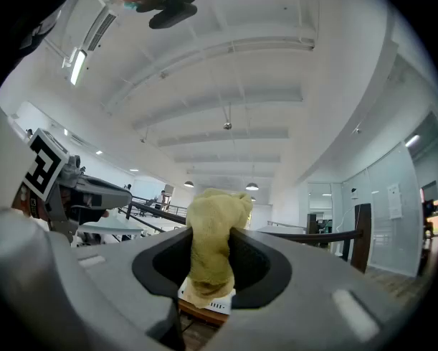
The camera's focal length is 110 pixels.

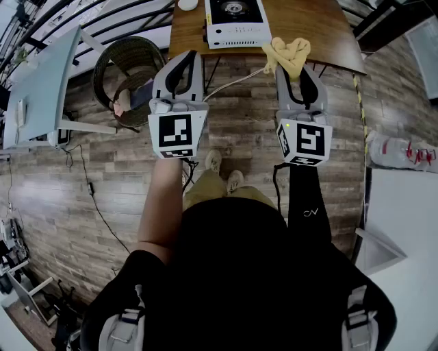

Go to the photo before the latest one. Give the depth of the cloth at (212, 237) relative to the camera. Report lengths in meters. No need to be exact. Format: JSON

{"result_m": 0.1}

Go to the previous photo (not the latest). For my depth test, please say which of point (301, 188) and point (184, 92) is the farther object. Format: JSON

{"result": "point (301, 188)"}

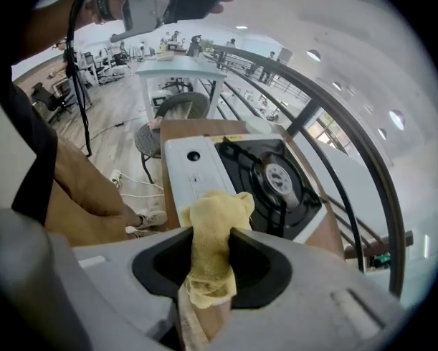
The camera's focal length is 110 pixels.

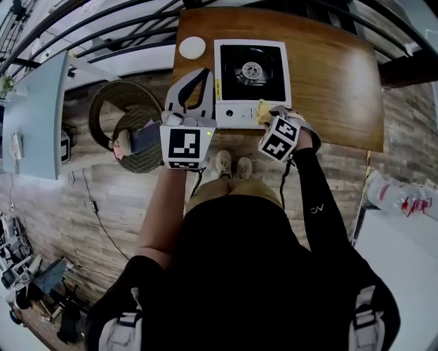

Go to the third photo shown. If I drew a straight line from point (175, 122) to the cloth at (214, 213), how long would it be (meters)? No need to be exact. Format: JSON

{"result_m": 0.3}

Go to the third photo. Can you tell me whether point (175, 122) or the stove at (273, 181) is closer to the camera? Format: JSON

{"result": "stove at (273, 181)"}

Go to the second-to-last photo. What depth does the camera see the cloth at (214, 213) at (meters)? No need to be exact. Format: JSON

{"result_m": 0.1}

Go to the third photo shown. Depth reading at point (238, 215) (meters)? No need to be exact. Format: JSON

{"result_m": 0.1}

